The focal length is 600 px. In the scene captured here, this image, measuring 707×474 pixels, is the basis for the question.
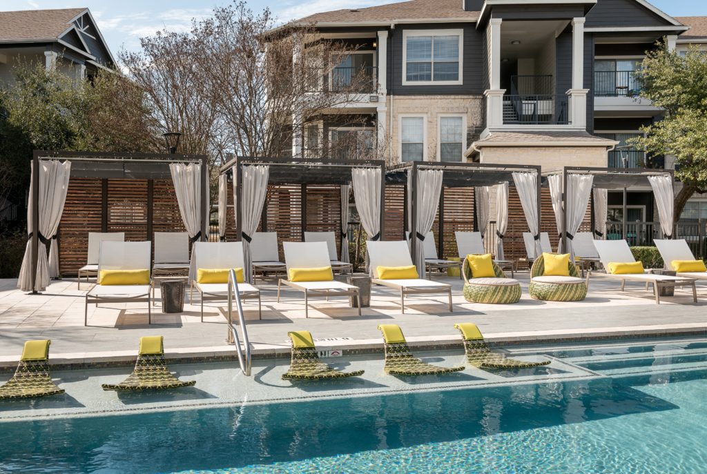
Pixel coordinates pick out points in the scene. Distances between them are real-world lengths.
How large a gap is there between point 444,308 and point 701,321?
137 inches

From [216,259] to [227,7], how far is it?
31.7 ft

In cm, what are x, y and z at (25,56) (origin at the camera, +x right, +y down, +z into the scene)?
(-1281, -706, 2344)

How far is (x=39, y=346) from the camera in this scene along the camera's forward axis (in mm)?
5422

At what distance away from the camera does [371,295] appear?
1066cm

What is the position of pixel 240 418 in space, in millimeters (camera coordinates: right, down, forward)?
(-881, 1417, 4688)

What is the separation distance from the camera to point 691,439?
14.4 ft

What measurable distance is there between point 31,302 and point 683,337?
30.7 ft

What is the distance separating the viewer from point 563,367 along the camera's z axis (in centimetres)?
621

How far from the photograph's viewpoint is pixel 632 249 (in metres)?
17.9

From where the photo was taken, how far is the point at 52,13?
2470 cm

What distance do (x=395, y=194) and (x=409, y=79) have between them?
6.73 m

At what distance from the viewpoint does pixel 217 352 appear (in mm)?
5957

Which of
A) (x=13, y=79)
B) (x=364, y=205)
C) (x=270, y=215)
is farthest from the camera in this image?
(x=13, y=79)

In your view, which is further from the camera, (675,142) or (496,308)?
(675,142)

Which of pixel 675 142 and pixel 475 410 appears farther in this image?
pixel 675 142

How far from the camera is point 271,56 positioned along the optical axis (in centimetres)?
1591

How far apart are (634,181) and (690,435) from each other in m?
12.1

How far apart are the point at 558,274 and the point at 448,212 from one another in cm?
597

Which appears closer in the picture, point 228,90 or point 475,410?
point 475,410

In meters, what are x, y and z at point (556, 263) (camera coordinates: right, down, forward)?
(3.67, 0.49, 10.89)

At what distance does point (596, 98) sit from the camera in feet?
74.7

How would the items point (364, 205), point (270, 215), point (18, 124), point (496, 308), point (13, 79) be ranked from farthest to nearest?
point (13, 79) > point (18, 124) > point (270, 215) > point (364, 205) > point (496, 308)
